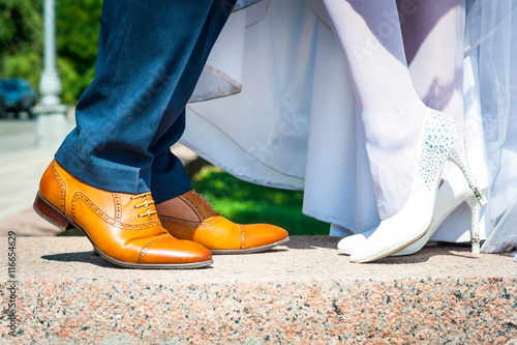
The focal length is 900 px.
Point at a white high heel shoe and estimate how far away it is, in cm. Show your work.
Position in the image: (421, 190)
Edge pixels: (377, 259), (457, 123)
Apparent size = √((457 − 377)² + (259 − 123)²) = 158 px
Real size ≈ 25.6 cm
Distance from the camera = focal length × real size ÷ apparent size = 900 × 25.6 ÷ 158 = 145.8 cm
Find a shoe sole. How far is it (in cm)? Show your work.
Position in the image: (68, 225)
Edge pixels: (33, 206), (205, 266)
Apparent size = √((205 − 33)² + (266 − 206)²) = 182 px
Real size ≈ 29.4 cm
Distance from the camera = focal length × real size ÷ apparent size = 900 × 29.4 ÷ 182 = 145.4 cm
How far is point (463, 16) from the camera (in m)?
1.59
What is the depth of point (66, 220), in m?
1.44
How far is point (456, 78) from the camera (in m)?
1.59
